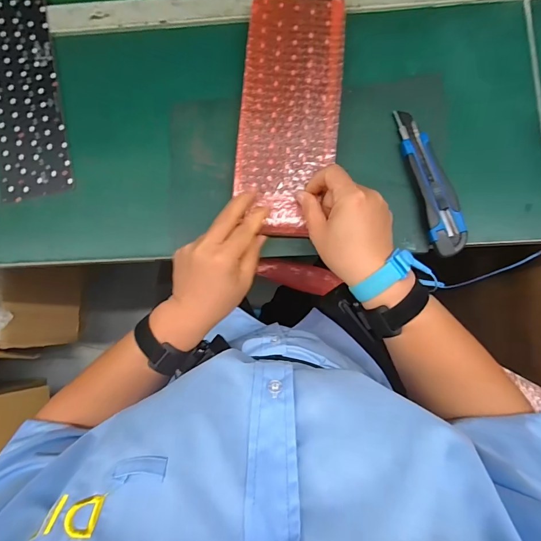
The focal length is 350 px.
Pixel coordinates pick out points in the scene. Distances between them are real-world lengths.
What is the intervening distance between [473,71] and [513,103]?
6.1cm

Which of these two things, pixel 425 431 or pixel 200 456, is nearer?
pixel 200 456

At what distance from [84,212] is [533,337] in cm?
69.0

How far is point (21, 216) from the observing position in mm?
439

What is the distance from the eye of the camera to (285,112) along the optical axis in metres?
0.406

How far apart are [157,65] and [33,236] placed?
0.267 m

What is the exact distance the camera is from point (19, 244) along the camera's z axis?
0.439 meters

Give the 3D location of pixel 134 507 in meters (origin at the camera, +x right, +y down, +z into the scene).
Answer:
(-0.078, 0.136, 0.203)

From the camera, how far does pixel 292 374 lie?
0.913ft

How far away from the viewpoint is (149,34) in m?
0.448

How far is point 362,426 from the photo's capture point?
0.244 meters

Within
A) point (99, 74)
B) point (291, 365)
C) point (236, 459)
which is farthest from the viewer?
point (99, 74)

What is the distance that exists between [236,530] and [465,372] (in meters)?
0.254

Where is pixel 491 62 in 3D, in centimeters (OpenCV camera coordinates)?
(26.4, -24.8, 42.2)

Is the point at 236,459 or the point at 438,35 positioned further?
the point at 438,35

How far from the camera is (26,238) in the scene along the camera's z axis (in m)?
0.440

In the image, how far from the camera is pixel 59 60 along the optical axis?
0.449 meters

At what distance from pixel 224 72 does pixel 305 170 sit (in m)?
0.172

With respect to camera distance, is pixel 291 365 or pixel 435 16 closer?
pixel 291 365

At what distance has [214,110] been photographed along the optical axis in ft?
1.438

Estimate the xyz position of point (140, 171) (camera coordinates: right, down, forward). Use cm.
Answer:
(-15.7, -12.1, 42.6)

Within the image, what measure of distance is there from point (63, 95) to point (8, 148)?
9.6cm

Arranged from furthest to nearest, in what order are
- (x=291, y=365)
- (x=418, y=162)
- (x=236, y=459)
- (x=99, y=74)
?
(x=99, y=74), (x=418, y=162), (x=291, y=365), (x=236, y=459)
